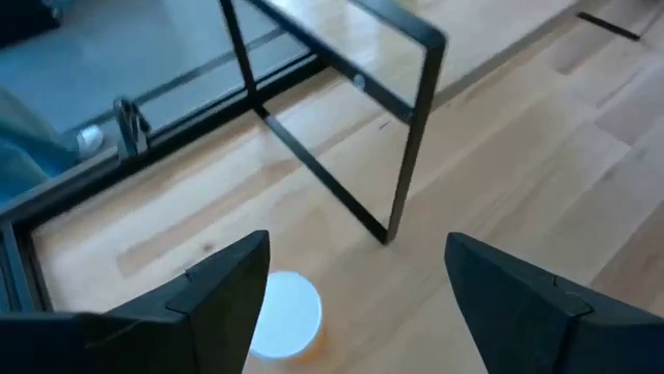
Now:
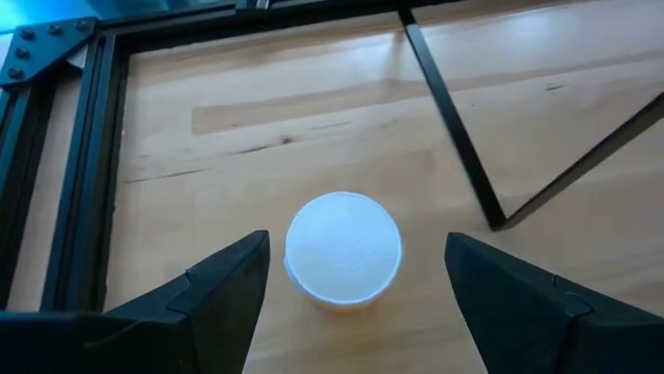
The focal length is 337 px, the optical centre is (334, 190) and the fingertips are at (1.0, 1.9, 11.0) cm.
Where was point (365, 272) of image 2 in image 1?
[302, 323]
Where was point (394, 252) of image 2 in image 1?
[315, 303]
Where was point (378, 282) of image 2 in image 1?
[312, 327]
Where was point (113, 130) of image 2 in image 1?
[43, 305]
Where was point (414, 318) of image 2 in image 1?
[356, 339]
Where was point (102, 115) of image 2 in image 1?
[28, 301]
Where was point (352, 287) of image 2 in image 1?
[297, 339]
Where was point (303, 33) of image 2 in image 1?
[186, 154]
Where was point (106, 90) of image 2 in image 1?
[23, 278]
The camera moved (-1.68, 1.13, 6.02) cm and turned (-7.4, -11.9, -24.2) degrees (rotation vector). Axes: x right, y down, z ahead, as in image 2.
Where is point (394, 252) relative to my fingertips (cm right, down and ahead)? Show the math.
Match in image 1: (315, 303)
Lens distortion: small
With the camera's turn undone = (315, 303) rotated by (7.4, 11.9, 24.2) degrees = (348, 255)
Parallax in x = 348 - 394 = -46 px
Pixels from centre = 348 - 334 = 14 px
Depth = (focal length * move right - pixels from centre * move ahead) / parallax = (337 * (-1.68) - 14 * 6.02) / (-46) = (-566.16 - 84.28) / (-46) = -650.44 / (-46) = 14.1 cm
Right of the camera = (x - centre x) * depth / focal length = (394 - 334) * 14.1 / 337 = 2.5 cm
Down from the camera = (y - centre y) * depth / focal length = (252 - 190) * 14.1 / 337 = 2.6 cm
From the fingertips = (right, down, depth) - fingertips = (2.5, 2.6, 14.1) - (1.0, 1.9, 11.0) = (1.5, 0.7, 3.1) cm
Between the fingers? no
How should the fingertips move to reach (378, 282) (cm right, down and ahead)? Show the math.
Match in image 1: (312, 327)
Lens distortion: small
With the camera's turn undone = (312, 327) rotated by (7.4, 11.9, 24.2) degrees = (337, 273)
Parallax in x = 337 - 378 = -41 px
Pixels from centre = 337 - 334 = 3 px
Depth = (focal length * move right - pixels from centre * move ahead) / parallax = (337 * (-1.68) - 3 * 6.02) / (-41) = (-566.16 - 18.06) / (-41) = -584.22 / (-41) = 14.2 cm
Right of the camera = (x - centre x) * depth / focal length = (378 - 334) * 14.2 / 337 = 1.9 cm
Down from the camera = (y - centre y) * depth / focal length = (282 - 190) * 14.2 / 337 = 3.9 cm
From the fingertips = (right, down, depth) - fingertips = (1.9, 3.9, 14.2) - (1.0, 1.9, 11.0) = (0.9, 2.0, 3.2) cm
Between the fingers? no
